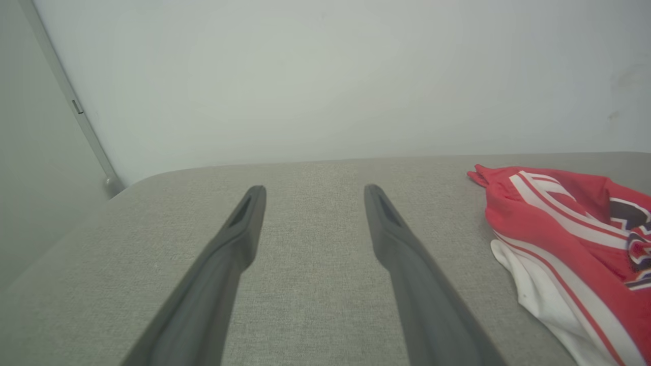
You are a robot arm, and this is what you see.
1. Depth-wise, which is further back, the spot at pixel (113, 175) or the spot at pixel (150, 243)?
the spot at pixel (113, 175)
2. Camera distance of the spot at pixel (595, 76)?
56.2cm
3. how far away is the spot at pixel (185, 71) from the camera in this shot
58.9cm
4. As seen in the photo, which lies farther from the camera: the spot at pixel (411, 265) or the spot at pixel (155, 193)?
the spot at pixel (155, 193)
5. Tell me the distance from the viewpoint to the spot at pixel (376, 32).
54.0cm
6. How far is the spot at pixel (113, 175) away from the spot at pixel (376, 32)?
83.8cm
